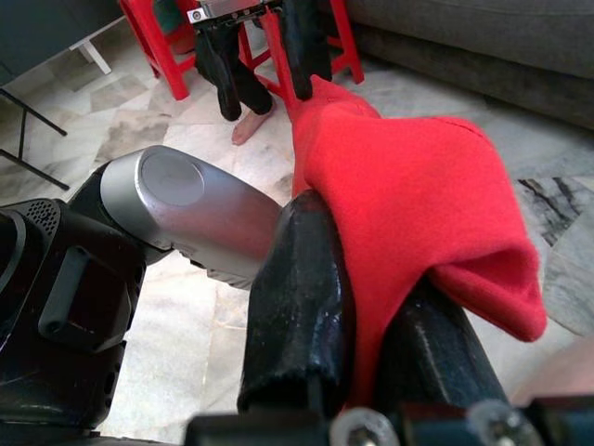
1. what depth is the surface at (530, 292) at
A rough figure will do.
6cm.
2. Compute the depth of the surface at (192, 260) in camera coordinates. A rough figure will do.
32cm from the camera.
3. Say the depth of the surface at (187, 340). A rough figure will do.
I'd estimate 91cm.
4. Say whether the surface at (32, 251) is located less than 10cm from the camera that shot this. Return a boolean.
False
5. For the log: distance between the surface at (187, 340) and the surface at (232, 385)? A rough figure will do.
About 17cm.
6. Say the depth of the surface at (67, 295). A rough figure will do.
I'd say 18cm.
